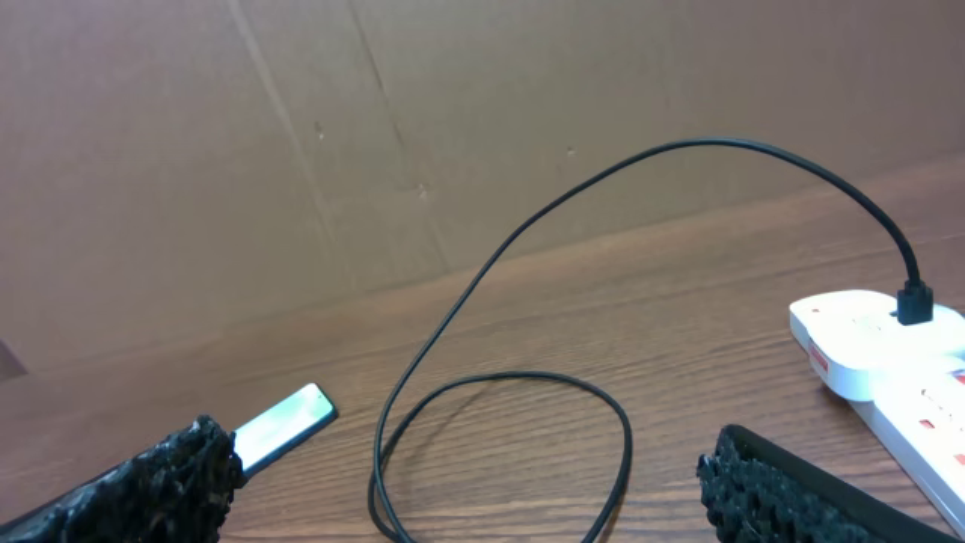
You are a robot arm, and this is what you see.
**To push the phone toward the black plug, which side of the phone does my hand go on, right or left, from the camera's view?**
left

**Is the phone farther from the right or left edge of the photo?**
right

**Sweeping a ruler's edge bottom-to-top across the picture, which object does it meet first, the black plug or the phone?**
the phone

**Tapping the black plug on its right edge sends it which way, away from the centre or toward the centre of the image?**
toward the centre

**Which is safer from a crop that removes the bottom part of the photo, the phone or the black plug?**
the black plug

